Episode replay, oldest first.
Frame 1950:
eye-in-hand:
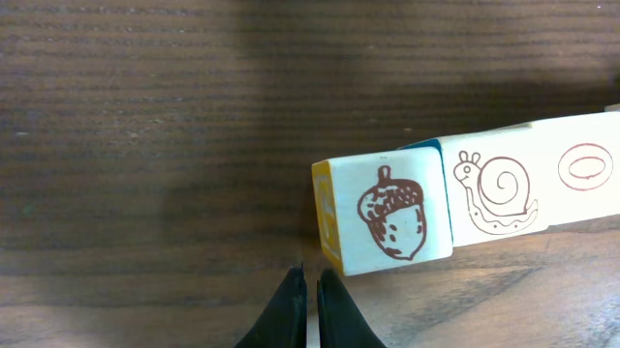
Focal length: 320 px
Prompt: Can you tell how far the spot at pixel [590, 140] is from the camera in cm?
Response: 9.1 centimeters

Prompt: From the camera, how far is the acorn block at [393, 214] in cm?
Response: 8.0 centimeters

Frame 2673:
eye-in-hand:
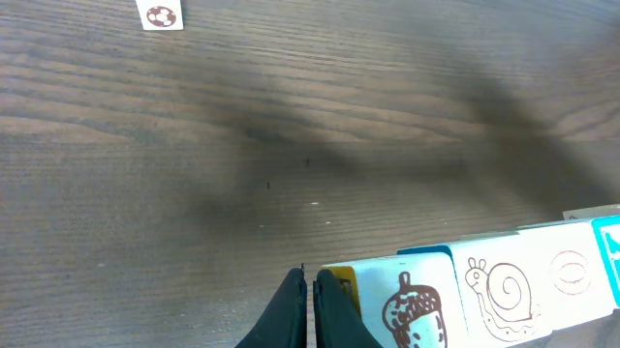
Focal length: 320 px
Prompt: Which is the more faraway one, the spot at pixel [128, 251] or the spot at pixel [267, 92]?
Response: The spot at pixel [267, 92]

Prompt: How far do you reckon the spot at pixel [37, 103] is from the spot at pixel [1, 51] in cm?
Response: 4.9 centimeters

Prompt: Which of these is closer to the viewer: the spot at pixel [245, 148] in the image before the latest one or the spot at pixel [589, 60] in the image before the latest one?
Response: The spot at pixel [245, 148] in the image before the latest one

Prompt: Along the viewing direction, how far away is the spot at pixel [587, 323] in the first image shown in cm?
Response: 12.5 centimeters

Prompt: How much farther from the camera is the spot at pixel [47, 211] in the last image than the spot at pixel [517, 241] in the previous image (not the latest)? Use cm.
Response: 7.4 centimeters

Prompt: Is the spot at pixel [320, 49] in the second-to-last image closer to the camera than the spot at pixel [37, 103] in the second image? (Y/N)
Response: Y

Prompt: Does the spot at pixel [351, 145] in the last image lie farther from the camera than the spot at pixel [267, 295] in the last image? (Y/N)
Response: Y

